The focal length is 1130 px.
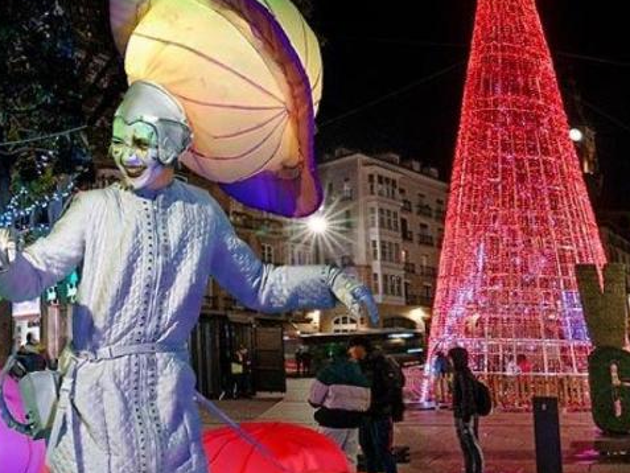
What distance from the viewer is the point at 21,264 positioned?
372cm

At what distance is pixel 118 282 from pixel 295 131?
3.31ft

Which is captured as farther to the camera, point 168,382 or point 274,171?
point 274,171

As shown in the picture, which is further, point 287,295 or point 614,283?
point 614,283

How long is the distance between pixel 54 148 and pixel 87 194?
13059mm

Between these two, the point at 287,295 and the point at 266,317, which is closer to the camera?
the point at 287,295

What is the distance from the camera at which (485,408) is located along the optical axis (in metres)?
12.5

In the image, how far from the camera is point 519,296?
2026 cm

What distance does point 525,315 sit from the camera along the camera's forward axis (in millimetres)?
20325

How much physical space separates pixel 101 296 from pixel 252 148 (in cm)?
94

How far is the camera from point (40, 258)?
386cm

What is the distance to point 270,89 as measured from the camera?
172 inches

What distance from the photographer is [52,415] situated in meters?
3.80

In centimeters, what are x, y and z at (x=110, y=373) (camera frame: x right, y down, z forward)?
(-69, 46, 378)

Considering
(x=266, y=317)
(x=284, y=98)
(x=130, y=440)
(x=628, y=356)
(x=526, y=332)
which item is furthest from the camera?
(x=266, y=317)

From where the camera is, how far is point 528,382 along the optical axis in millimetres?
20818

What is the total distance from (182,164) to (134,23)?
590mm

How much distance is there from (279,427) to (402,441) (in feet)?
41.4

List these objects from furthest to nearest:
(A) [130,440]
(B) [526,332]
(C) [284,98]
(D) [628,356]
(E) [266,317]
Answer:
(E) [266,317]
(B) [526,332]
(D) [628,356]
(C) [284,98]
(A) [130,440]

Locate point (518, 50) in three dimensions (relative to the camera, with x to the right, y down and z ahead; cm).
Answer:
(360, -329, 2012)

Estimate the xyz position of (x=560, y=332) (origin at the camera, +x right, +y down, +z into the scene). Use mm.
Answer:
(4421, 1725, 20470)

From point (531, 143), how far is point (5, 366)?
17330mm

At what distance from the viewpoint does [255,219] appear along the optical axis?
201 feet
